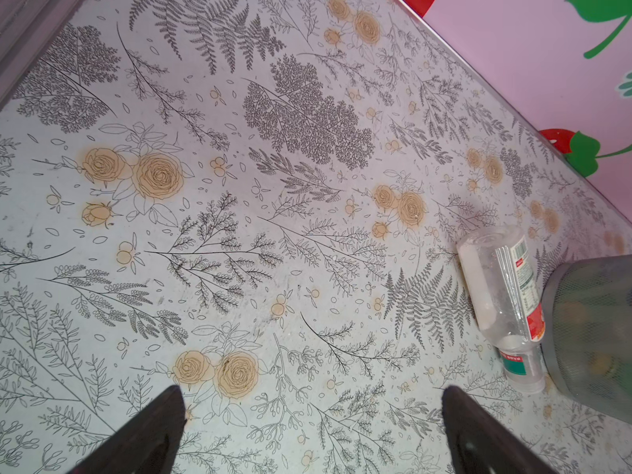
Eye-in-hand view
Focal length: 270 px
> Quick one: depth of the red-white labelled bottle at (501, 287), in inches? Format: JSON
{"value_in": 11.8}
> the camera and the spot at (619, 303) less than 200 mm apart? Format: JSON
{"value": false}
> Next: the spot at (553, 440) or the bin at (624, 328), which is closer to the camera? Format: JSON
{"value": "bin at (624, 328)"}
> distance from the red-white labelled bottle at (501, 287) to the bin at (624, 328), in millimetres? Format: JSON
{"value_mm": 177}
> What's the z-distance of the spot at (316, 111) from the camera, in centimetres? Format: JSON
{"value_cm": 30.6}
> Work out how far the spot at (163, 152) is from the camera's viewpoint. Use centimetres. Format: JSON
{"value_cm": 24.3}
